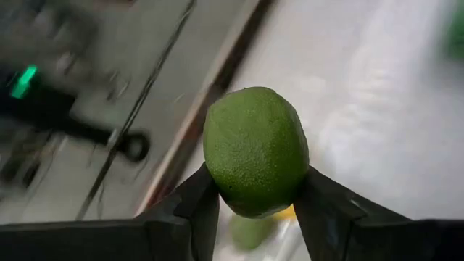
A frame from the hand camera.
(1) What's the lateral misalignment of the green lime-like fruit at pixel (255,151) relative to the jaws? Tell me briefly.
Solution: My estimate is 0.2 centimetres to the left.
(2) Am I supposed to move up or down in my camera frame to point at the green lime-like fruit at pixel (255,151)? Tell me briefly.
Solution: It's up.
